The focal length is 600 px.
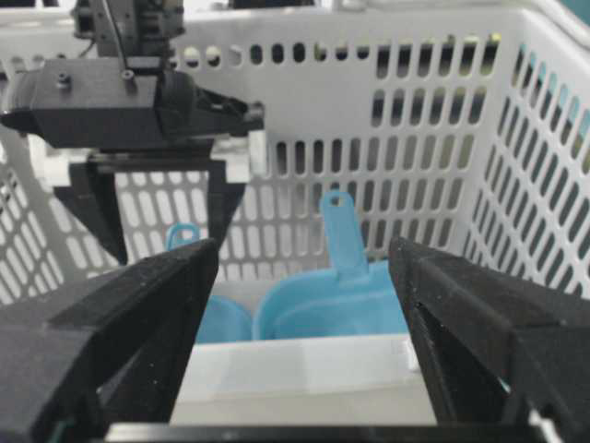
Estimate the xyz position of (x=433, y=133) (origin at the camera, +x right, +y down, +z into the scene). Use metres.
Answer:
(0.114, -0.077, 0.480)

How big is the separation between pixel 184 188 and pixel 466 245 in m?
0.26

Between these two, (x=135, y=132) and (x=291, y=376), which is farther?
(x=135, y=132)

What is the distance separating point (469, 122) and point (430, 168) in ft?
0.16

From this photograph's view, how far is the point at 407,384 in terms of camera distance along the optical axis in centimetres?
18.9

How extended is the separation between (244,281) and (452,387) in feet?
1.21

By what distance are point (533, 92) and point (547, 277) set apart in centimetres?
12.8

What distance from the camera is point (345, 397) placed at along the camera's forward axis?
19.3 cm

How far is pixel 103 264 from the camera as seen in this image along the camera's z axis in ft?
1.80

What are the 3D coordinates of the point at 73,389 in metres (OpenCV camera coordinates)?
(-0.029, 0.021, 0.080)

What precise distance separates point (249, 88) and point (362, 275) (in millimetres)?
165

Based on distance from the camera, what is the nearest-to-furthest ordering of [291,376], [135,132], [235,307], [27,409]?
1. [27,409]
2. [291,376]
3. [135,132]
4. [235,307]

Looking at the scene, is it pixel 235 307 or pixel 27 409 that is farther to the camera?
pixel 235 307

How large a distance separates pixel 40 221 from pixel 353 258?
270mm

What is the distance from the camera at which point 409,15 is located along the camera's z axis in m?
0.42

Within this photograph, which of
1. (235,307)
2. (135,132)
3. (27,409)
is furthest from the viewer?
(235,307)

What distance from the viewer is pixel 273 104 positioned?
460 mm

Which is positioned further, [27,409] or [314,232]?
[314,232]

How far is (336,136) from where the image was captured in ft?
1.58

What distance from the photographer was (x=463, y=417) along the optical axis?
0.11 meters

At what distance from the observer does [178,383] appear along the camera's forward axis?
0.13 meters

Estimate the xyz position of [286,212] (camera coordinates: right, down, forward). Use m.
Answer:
(-0.005, -0.015, 0.523)

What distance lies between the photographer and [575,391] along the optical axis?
7.8 centimetres
